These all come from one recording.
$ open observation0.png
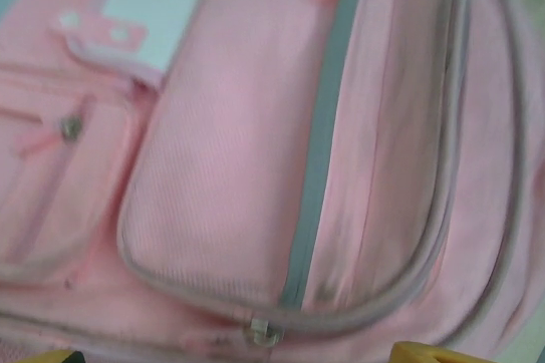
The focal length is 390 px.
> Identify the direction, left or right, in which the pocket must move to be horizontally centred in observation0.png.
right
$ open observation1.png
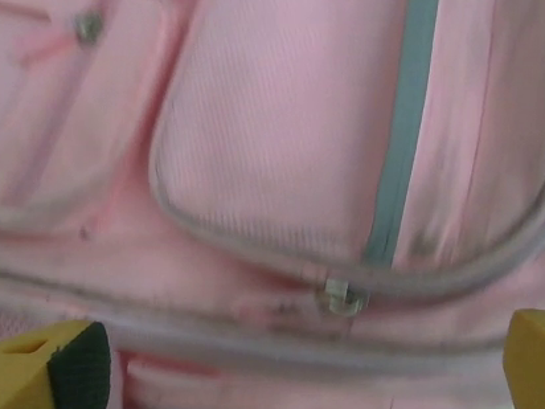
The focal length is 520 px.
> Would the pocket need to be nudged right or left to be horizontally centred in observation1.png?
right
